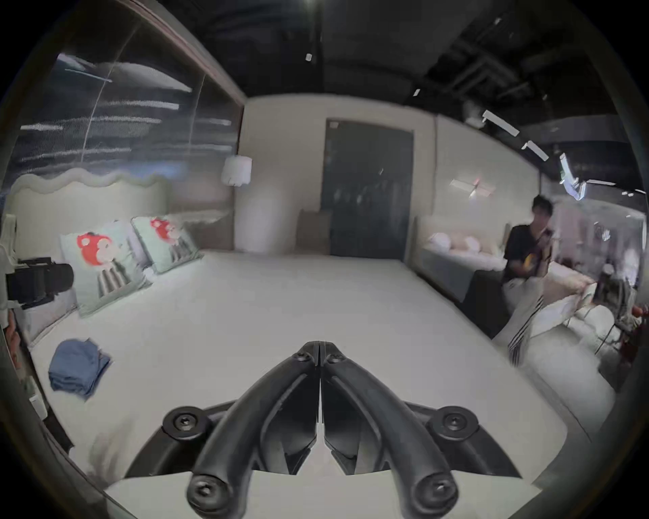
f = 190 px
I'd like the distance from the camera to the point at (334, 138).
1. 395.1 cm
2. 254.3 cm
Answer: 2. 254.3 cm
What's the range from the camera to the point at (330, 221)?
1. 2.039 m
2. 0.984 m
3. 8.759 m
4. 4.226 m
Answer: 1. 2.039 m
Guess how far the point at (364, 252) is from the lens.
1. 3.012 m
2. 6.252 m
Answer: 1. 3.012 m
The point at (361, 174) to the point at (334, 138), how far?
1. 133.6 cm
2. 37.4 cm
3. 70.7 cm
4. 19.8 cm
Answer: 3. 70.7 cm
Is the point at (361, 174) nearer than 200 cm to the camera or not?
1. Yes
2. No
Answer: 2. No
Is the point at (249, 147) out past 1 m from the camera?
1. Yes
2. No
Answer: 1. Yes
